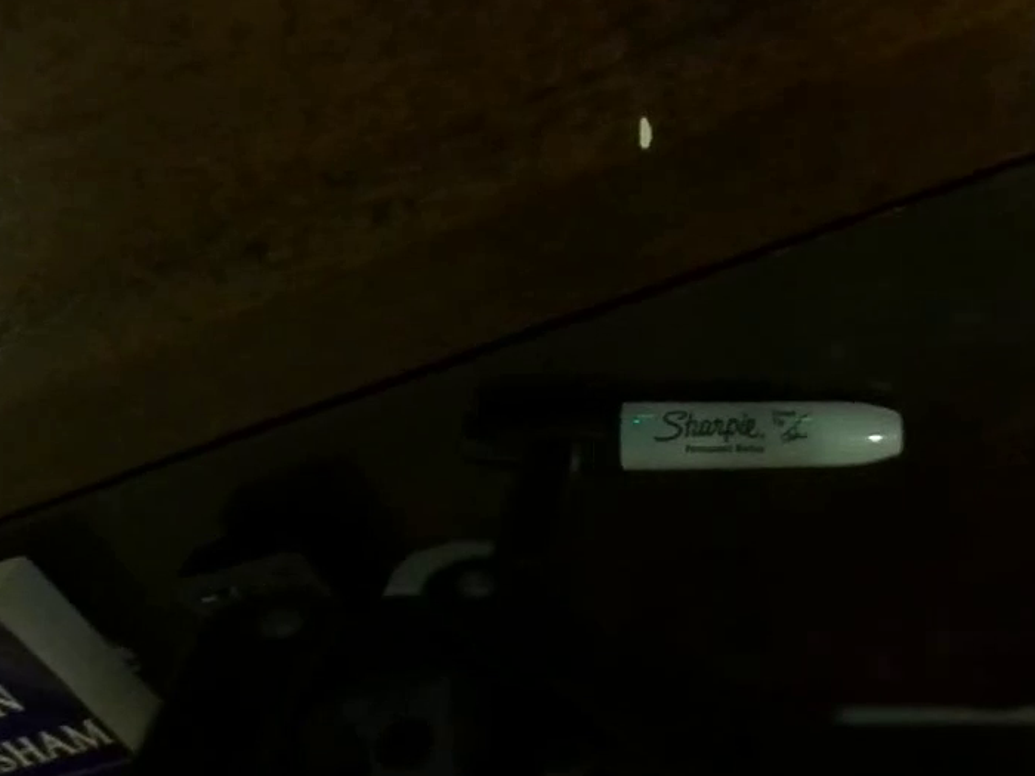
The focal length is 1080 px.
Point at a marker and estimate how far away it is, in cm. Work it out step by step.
Position in the image: (682, 436)
Edge pixels: (618, 436), (902, 436)
Apparent size = 902 - 618 = 284 px
Real size: about 8.8 cm
Distance = focal length * real size / apparent size = 1080 * 8.8 / 284 = 33.5 cm
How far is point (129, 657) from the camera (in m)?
0.43
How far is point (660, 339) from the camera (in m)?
0.34
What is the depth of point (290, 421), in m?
0.37
